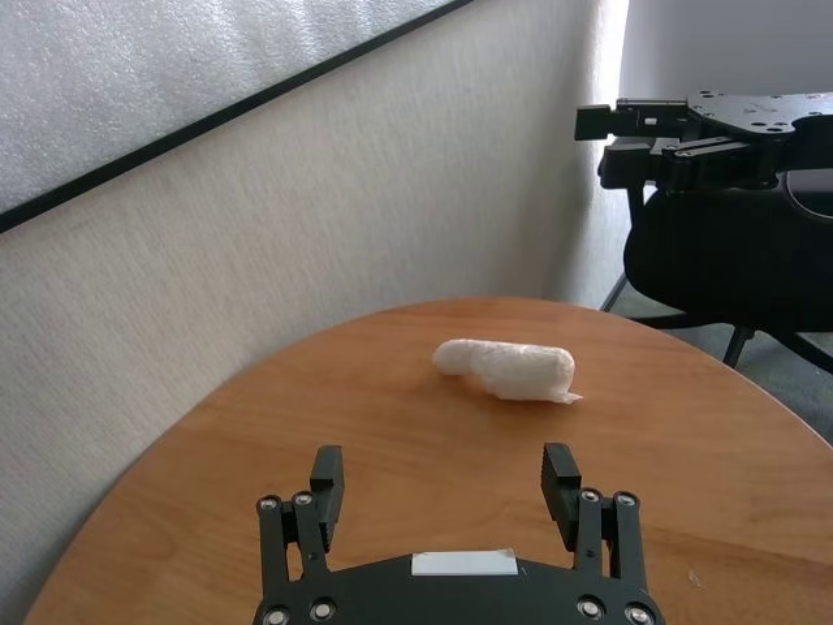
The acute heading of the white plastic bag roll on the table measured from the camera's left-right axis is 22°.
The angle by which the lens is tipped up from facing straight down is 54°.
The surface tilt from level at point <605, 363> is 0°.
